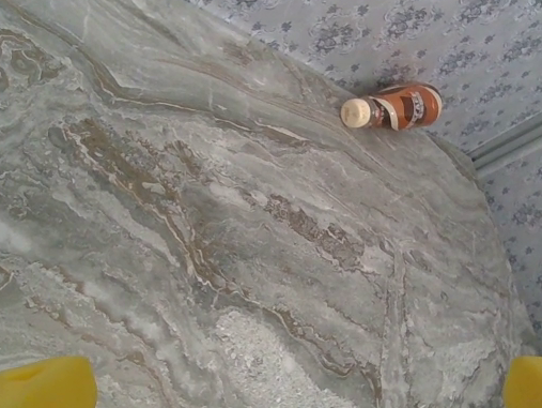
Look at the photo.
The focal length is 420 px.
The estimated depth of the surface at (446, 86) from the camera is 0.60 m.
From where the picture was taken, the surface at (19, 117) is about 0.26 m away.
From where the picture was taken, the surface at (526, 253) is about 0.69 m away.
